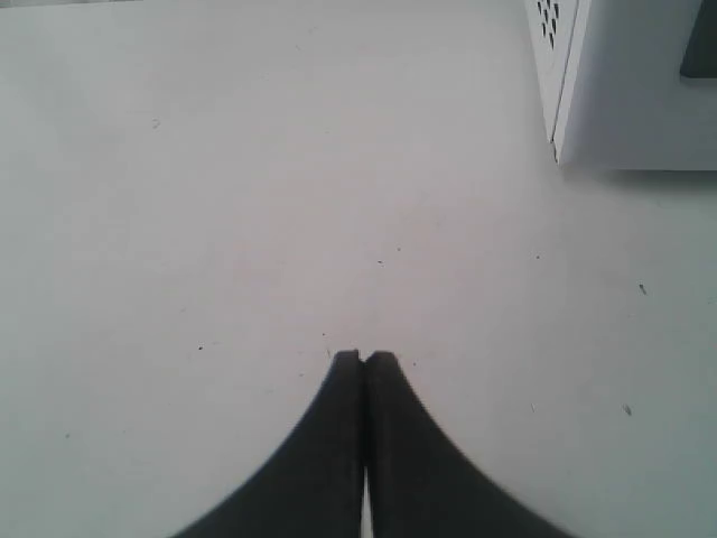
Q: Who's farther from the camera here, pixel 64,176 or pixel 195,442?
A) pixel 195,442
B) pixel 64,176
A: B
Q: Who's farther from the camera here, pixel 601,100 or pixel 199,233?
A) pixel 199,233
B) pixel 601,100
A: A
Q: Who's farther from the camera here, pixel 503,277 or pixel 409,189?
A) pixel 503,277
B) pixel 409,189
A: B
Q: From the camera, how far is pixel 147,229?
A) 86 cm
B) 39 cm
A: B
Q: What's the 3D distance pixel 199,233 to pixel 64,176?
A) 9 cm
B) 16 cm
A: B
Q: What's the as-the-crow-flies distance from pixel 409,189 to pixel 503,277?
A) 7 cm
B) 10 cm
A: B
